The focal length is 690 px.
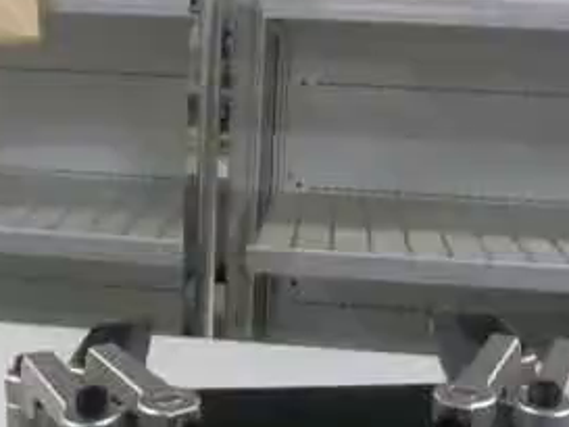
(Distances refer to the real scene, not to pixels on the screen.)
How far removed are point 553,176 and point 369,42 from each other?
1.406 ft

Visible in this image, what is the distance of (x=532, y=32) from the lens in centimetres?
125.0

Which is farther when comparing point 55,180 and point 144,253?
point 55,180

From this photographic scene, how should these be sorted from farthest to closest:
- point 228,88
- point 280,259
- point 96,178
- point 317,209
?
point 96,178
point 317,209
point 280,259
point 228,88

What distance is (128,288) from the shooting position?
1.395 m

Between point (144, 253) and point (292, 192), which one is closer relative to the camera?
point (144, 253)

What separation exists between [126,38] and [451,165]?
2.205 ft

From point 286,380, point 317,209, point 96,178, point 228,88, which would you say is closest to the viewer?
point 286,380

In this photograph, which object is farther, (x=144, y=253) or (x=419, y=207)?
(x=419, y=207)

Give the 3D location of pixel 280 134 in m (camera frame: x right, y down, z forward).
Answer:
(-0.009, -0.154, 1.335)

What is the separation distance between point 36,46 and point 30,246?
0.501 m

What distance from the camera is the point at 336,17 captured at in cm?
92.0

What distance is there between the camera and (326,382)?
49.3 cm

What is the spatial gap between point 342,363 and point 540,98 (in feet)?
3.039

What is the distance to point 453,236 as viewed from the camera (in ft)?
3.597

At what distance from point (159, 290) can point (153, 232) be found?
0.360 meters

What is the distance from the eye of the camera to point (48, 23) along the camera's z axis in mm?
1328

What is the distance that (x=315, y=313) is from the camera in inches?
53.89

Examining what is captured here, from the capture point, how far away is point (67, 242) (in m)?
1.025

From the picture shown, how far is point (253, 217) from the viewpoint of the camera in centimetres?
103.9

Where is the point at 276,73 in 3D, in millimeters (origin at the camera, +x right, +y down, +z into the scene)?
(-16, -264, 1298)

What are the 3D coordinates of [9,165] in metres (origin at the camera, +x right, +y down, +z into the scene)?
(-0.563, -0.098, 1.402)

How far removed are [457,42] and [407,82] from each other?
0.115m
